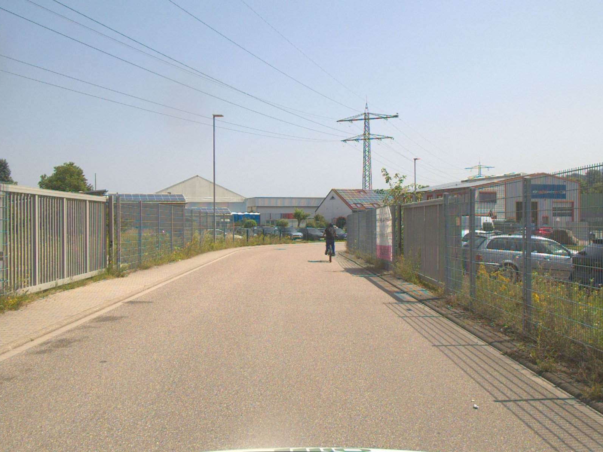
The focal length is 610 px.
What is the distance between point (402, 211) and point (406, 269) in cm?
397

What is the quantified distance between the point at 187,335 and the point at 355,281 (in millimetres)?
8745

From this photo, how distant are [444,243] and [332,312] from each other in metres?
4.65

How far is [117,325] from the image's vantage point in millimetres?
8962

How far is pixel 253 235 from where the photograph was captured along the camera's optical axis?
45.0 m

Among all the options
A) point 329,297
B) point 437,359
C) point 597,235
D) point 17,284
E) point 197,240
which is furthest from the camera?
point 197,240

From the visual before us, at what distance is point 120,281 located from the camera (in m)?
15.0

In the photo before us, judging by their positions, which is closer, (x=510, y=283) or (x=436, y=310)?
(x=510, y=283)

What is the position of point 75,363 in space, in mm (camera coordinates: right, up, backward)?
(-2429, -1404, -6498)

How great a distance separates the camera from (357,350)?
7.46 meters

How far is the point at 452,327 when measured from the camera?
366 inches

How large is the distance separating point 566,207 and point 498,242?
2354mm

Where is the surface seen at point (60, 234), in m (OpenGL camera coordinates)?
(-5.31, -0.18, -13.31)

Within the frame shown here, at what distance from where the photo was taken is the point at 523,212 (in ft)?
27.5

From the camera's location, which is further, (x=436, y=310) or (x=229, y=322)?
(x=436, y=310)

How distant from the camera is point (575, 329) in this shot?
6914 mm

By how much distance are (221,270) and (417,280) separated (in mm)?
6752

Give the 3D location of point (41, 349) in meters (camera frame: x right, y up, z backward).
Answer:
(-3.07, -1.39, -7.12)

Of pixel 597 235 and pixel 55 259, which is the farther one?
pixel 55 259

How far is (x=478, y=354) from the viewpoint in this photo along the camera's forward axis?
736cm

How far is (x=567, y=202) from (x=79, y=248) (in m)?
11.2

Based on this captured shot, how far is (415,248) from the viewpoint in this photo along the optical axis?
17398 mm

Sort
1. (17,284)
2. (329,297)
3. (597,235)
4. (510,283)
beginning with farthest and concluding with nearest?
(329,297)
(17,284)
(510,283)
(597,235)
